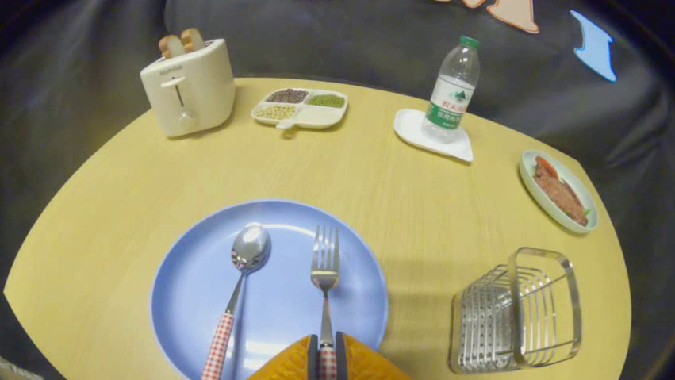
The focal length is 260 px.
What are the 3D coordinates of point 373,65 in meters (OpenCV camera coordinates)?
(0.098, -0.391, 0.622)

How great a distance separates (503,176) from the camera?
15.09 inches

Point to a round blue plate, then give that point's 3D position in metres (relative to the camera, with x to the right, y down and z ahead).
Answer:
[190, 288], at (-0.142, 0.102, 0.204)

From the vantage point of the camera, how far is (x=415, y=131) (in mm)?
442

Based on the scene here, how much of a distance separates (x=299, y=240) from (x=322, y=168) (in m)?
0.13

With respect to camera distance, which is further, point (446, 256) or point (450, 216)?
point (450, 216)

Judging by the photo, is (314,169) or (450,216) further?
(314,169)

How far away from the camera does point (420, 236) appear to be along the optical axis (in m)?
0.28

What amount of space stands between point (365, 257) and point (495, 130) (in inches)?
20.00

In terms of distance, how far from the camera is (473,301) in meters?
0.18

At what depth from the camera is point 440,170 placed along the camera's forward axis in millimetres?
370

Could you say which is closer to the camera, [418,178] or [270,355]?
[270,355]

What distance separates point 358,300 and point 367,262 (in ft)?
0.13

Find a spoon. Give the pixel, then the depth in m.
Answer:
(236, 288), 0.199 m

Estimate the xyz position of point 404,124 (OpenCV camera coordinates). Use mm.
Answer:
(120, -142, 455)

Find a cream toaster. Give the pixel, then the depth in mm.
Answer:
[188,87], 332 mm

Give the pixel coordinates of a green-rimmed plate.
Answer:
(558, 191)

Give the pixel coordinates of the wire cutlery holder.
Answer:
(519, 312)

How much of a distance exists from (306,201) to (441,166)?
0.714ft

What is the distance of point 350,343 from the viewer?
11.3 cm

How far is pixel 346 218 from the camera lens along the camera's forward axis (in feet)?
0.95

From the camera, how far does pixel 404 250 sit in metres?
0.27

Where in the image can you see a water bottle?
(450, 91)
